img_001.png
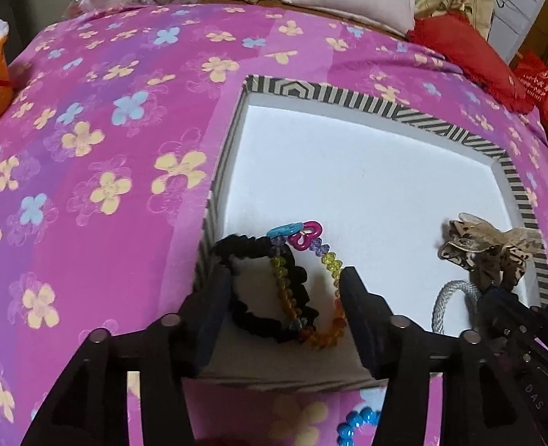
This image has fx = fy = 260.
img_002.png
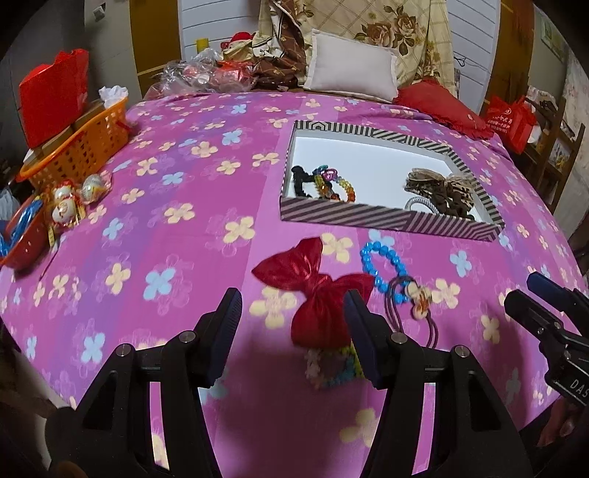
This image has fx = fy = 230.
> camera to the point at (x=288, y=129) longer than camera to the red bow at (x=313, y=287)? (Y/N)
Y
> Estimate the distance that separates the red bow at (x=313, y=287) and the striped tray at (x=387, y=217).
0.12m
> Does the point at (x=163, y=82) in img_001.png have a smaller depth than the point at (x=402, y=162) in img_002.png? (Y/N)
Y
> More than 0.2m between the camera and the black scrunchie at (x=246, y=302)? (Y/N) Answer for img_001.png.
N
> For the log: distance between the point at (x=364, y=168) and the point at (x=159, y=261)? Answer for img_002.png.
0.32m
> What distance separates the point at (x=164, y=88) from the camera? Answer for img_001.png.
0.22m
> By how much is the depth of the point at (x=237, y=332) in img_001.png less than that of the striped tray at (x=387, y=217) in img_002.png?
0.10m
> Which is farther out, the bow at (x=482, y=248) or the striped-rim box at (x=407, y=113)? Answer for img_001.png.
the striped-rim box
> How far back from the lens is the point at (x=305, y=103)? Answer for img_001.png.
0.22m
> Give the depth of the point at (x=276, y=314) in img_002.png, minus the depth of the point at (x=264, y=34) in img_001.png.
-0.13m
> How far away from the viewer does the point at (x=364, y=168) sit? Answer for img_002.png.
0.34m
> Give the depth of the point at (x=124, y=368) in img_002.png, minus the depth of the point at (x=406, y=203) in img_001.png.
-0.15m
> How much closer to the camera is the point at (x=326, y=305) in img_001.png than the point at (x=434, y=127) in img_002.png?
0.39m
